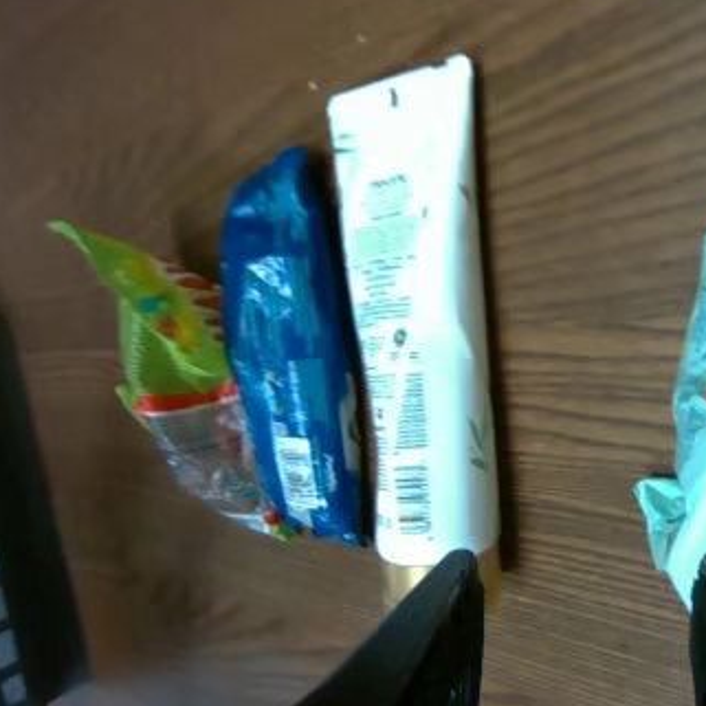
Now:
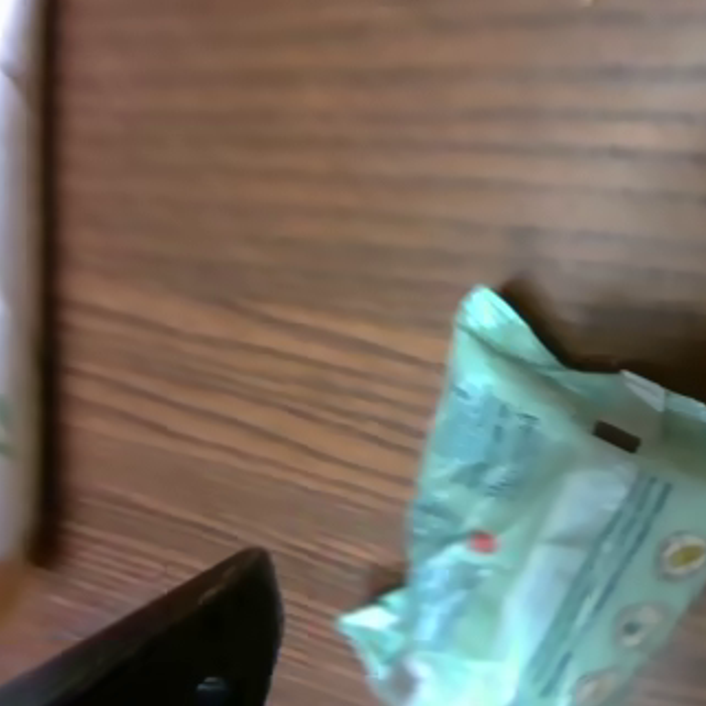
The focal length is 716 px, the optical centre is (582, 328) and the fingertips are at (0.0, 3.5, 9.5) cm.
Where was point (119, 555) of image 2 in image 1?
[561, 553]
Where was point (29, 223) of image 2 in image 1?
[480, 294]
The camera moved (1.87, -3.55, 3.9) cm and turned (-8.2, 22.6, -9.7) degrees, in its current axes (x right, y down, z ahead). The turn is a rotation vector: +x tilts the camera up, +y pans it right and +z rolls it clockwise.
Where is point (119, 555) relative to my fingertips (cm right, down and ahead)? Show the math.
Same point in image 1: (561, 553)
Lens distortion: small
With the camera's turn undone = (561, 553) rotated by (8.2, -22.6, 9.7) degrees = (233, 429)
Disparity in y = 429 - 555 = -126 px
Pixels from centre = 429 - 328 = 101 px
Depth = (focal length * move down - pixels from centre * move ahead) / disparity = (716 * (-3.55) - 101 * 3.9) / (-126) = (-2541.8 - 393.9) / (-126) = -2935.7 / (-126) = 23.3 cm
Right of the camera ~ -15.3 cm
Down from the camera ~ 7.5 cm
Offset = (right, down, depth) - fingertips = (-15.3, 7.5, 23.3) - (0.0, 3.5, 9.5) = (-15.3, 4.0, 13.8) cm
Would the fingertips close on that exact spot? no
